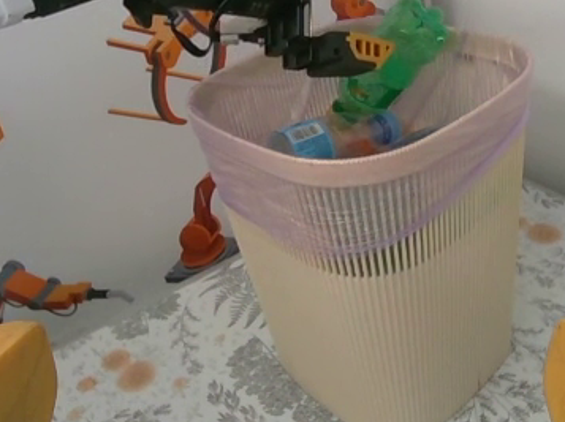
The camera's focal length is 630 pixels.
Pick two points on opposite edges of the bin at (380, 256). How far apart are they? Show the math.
True size ≈ 23.1 cm
Edge pixels: (244, 258), (518, 228)
Apparent size = √((518 − 244)² + (258 − 228)²) = 276 px
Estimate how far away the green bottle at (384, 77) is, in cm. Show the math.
True size ≈ 11.8 cm
Edge pixels: (356, 121), (429, 8)
Apparent size = √((429 − 356)² + (121 − 8)²) = 135 px
Distance from the camera = focal length × true size ÷ apparent size = 630 × 11.8 ÷ 135 = 55.1 cm
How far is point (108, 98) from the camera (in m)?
0.746
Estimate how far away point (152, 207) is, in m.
0.819
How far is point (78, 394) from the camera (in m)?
0.654
